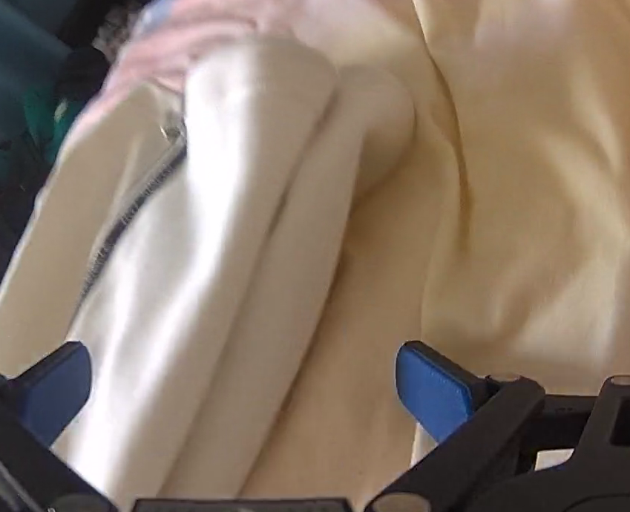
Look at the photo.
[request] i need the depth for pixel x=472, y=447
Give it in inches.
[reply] about 2.9 inches
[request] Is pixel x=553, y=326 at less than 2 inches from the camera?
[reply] no
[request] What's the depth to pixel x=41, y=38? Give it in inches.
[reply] about 51.6 inches
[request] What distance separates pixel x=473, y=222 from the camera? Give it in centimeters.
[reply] about 17.1 centimeters
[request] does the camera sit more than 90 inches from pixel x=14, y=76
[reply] no
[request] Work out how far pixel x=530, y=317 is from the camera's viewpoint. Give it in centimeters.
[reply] about 14.1 centimeters
